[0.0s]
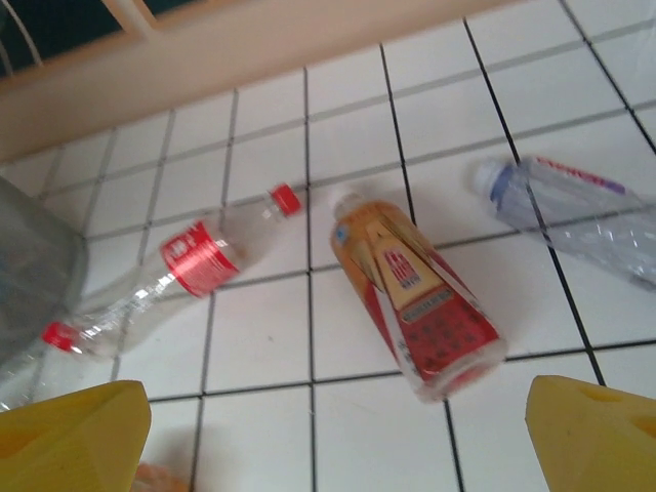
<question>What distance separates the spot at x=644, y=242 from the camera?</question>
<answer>29.4 cm</answer>
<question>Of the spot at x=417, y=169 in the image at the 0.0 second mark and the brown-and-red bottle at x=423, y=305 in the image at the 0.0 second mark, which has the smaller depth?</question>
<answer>the brown-and-red bottle at x=423, y=305 in the image at the 0.0 second mark</answer>
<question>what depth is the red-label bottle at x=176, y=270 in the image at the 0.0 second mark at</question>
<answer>34.5 cm</answer>
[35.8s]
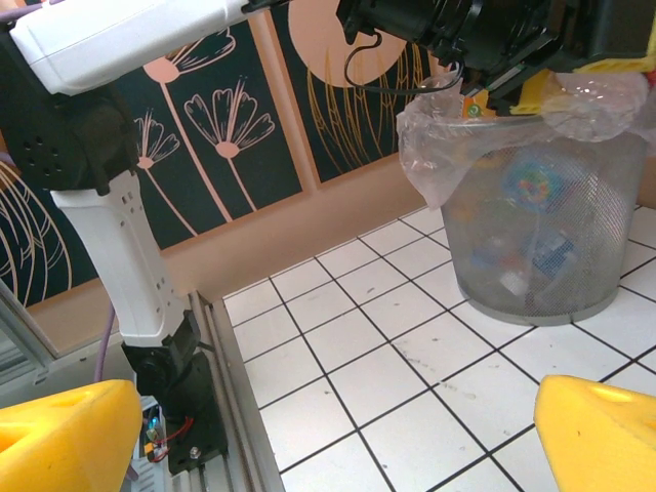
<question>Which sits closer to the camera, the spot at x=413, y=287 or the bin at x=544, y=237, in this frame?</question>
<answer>the bin at x=544, y=237</answer>
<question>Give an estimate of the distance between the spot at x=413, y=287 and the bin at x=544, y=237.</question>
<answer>24.3 cm</answer>
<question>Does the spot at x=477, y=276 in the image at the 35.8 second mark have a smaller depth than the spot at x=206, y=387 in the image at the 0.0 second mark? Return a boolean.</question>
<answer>false</answer>
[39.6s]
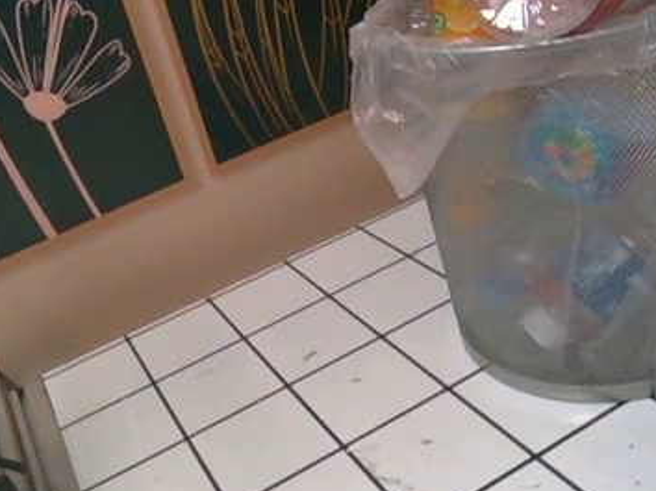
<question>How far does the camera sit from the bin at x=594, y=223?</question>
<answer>46.5 cm</answer>
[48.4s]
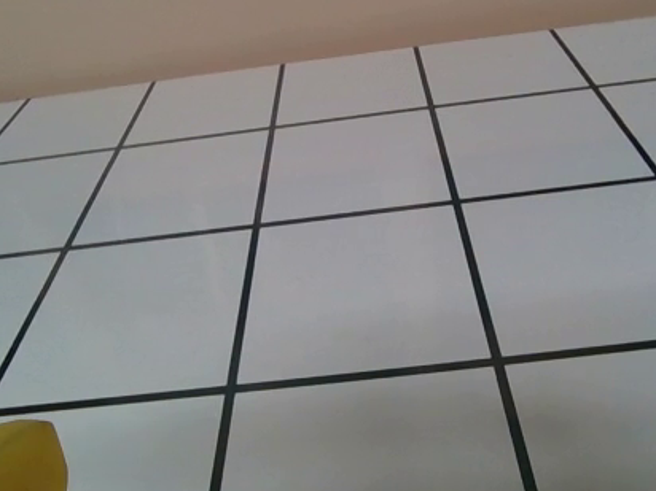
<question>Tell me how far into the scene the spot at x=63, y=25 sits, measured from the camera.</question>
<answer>46.5 cm</answer>
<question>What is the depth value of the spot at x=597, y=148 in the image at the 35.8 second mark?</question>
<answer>38.1 cm</answer>
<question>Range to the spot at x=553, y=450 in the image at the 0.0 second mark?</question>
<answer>8.3 cm</answer>
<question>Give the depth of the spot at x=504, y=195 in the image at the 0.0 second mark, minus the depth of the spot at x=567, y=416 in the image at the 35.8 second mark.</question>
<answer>23.4 cm</answer>
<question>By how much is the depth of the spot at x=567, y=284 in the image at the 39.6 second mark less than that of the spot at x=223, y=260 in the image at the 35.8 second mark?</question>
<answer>33.8 cm</answer>
